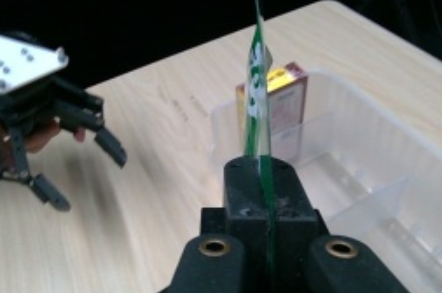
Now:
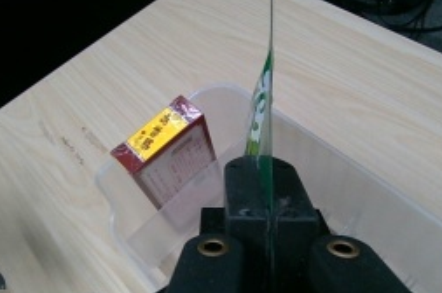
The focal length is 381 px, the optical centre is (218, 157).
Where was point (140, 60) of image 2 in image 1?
[247, 59]
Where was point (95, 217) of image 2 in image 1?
[189, 158]
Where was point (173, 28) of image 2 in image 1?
[278, 42]
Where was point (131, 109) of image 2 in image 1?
[233, 91]
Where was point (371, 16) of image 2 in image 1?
out of view
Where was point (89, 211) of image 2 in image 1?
[186, 153]
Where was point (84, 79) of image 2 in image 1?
[199, 64]
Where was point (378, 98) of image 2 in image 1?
[441, 121]
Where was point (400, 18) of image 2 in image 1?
out of view
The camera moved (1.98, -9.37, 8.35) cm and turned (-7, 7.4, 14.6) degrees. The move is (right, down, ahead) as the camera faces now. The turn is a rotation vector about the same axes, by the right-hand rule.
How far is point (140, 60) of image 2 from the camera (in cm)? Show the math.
Match in image 1: (247, 59)
Lens distortion: small
Without the rotation = (247, 59) rotated by (7, -7.4, -14.6) degrees = (165, 10)
Shift in y = 10 - 60 = -50 px
Pixels from centre = 10 - 157 = -147 px
Depth = (focal length * move down - pixels from centre * move ahead) / shift = (381 * (-9.37) - (-147) * 8.35) / (-50) = (-3569.97 - (-1227.45)) / (-50) = -2342.52 / (-50) = 46.9 cm
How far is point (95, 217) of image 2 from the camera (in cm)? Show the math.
Match in image 1: (189, 158)
Lens distortion: small
Without the rotation = (189, 158) rotated by (7, -7.4, -14.6) degrees = (134, 125)
Shift in y = 125 - 217 = -92 px
Pixels from centre = 125 - 157 = -32 px
Depth = (focal length * move down - pixels from centre * move ahead) / shift = (381 * (-9.37) - (-32) * 8.35) / (-92) = (-3569.97 - (-267.2)) / (-92) = -3302.77 / (-92) = 35.9 cm
